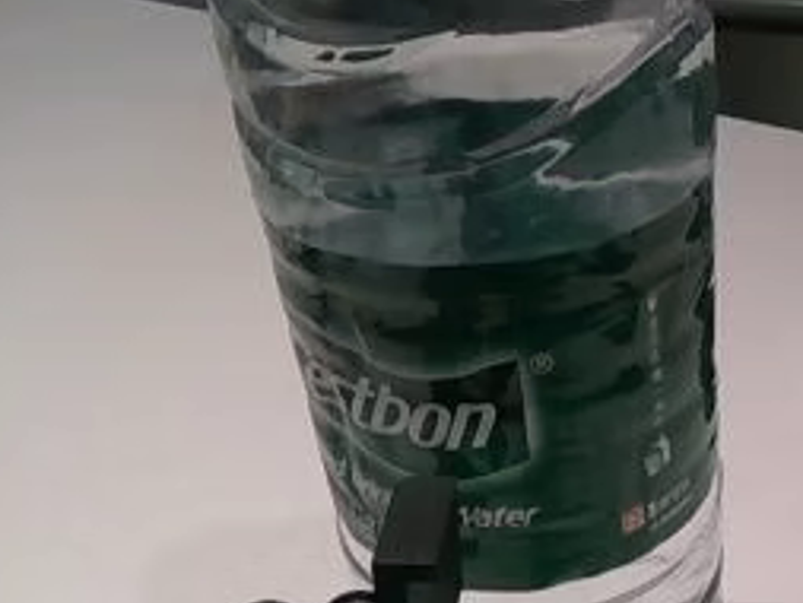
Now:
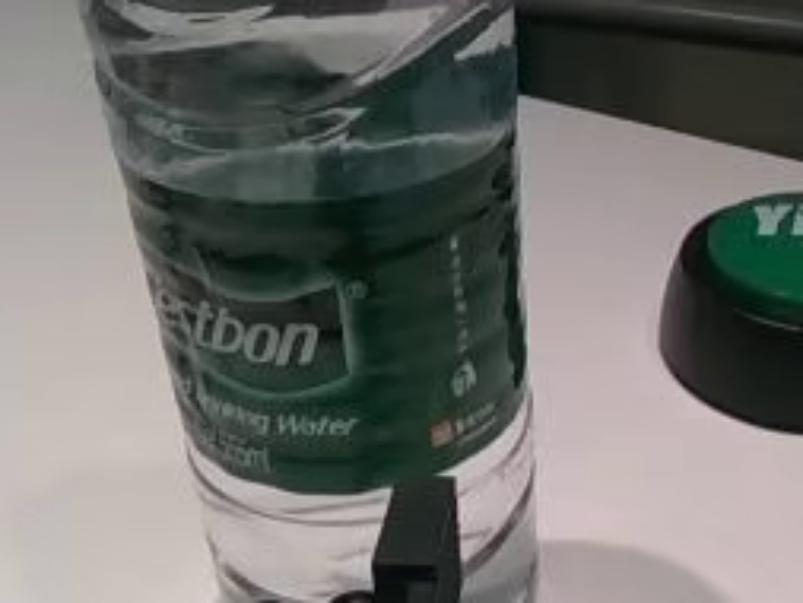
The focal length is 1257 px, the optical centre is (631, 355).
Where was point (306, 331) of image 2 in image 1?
[481, 411]
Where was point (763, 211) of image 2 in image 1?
out of view
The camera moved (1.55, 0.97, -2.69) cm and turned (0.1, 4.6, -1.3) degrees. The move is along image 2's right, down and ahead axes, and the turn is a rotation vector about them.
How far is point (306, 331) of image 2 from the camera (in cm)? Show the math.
In image 1: (481, 411)
Lens distortion: small
With the camera's turn undone = (481, 411) rotated by (-0.1, -4.6, 1.3) degrees = (376, 409)
Shift in y = 409 - 331 = 78 px
Pixels from centre = 409 - 355 = 54 px
Depth = (focal length × move down - pixels from centre × move ahead) / shift = (1257 × 0.97 - 54 × (-2.69)) / 78 = (1219.29 - (-145.26)) / 78 = 1364.55 / 78 = 17.5 cm
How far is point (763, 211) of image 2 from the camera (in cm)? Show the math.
In image 1: out of view, so can't triangulate
Depth by eye ≈ 35.1 cm
